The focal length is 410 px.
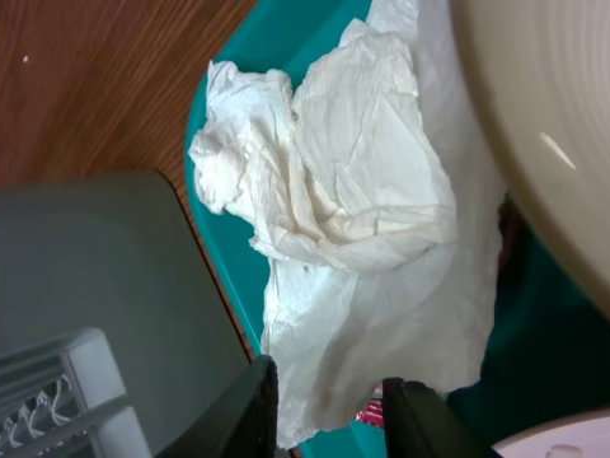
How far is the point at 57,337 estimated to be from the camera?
0.152 metres

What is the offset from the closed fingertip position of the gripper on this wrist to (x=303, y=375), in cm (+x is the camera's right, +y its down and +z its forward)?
(-0.6, 0.8, 2.4)

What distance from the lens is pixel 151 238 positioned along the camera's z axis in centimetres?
19.1

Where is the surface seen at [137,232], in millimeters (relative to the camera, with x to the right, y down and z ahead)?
(-74, 1, 188)

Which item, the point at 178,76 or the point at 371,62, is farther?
the point at 178,76

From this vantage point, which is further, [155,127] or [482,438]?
[155,127]

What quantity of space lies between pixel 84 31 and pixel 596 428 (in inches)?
11.63

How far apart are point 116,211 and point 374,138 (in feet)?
0.431

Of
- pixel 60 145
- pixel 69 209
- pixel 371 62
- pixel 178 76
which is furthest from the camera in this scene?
pixel 60 145

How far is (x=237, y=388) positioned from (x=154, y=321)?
0.109 meters

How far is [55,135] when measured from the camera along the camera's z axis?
28.5 centimetres

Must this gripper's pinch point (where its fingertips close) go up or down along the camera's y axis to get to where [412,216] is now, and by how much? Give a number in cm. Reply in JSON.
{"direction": "up", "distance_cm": 3.7}

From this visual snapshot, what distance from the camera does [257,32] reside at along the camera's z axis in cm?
14.2

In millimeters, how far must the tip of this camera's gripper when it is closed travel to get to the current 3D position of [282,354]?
45

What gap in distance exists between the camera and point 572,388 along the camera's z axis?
11.0 cm

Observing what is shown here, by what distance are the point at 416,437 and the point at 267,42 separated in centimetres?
13.1

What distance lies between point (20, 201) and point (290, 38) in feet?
0.399

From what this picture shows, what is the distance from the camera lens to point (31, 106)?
30.3cm

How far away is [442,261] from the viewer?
0.301ft

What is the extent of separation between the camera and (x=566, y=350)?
0.109 meters

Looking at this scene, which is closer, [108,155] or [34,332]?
[34,332]

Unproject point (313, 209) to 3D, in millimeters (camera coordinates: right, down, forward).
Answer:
(3, -6, 125)

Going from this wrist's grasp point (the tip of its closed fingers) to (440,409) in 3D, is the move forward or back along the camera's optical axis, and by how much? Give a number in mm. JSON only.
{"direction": "back", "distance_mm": 27}

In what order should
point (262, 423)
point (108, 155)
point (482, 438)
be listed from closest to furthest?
point (262, 423) → point (482, 438) → point (108, 155)

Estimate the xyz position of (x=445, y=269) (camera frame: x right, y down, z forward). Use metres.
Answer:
(0.032, 0.009, 0.091)

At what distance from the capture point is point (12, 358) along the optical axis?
0.465 feet

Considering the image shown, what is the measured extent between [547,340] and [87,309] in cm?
15.9
